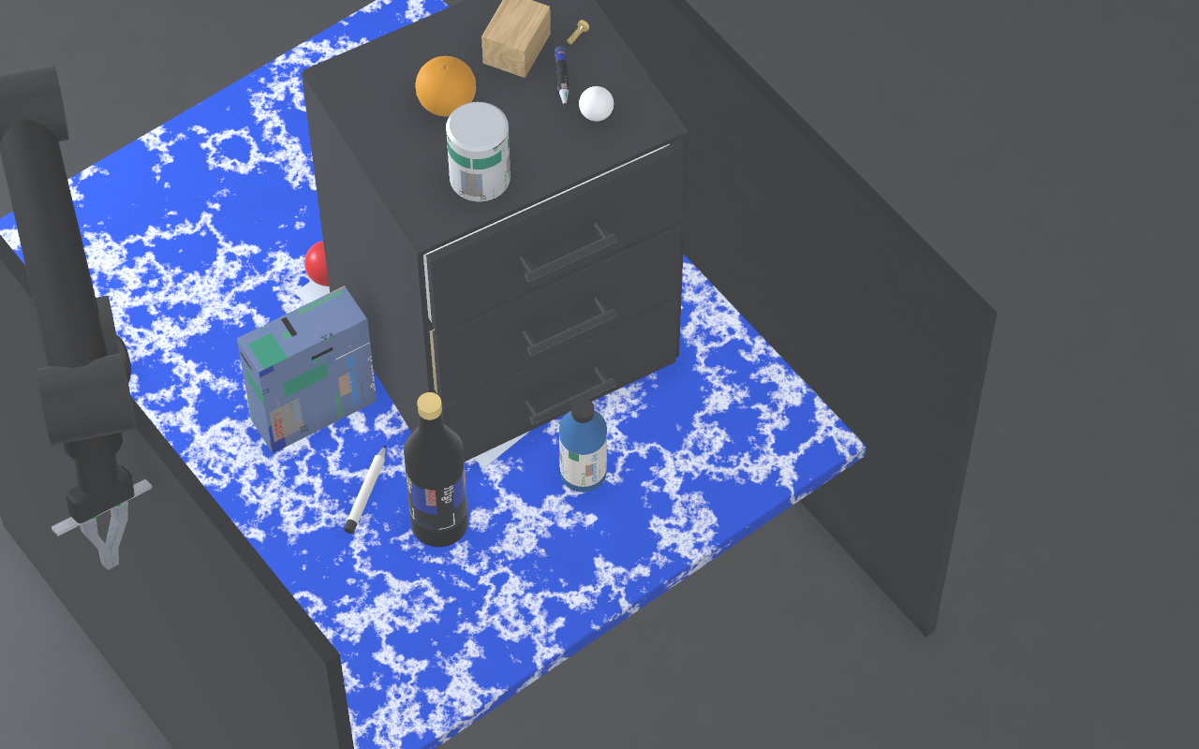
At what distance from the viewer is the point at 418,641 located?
4.064 metres

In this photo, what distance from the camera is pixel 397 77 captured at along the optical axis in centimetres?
390.9

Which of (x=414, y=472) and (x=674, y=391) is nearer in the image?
(x=414, y=472)

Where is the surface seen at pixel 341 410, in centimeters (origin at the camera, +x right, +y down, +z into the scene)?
(-34.7, 4.9, 422.6)

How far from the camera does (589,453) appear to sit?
410.1 centimetres

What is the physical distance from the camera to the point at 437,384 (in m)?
4.021

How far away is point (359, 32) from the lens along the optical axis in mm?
4599

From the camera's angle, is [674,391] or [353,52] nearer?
[353,52]

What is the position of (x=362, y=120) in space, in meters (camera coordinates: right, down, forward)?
(-0.293, -0.314, 3.873)

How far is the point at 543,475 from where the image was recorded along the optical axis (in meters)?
4.198

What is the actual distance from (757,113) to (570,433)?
59.9 centimetres

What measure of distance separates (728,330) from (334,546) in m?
0.626

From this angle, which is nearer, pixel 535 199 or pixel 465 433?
pixel 535 199

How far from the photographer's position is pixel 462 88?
3.828 meters

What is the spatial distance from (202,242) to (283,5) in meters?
1.282

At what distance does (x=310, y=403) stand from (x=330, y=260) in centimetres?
20.4

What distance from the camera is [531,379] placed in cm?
411.7

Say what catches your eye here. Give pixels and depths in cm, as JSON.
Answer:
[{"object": "marker", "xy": [562, 73], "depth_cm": 389.5}]
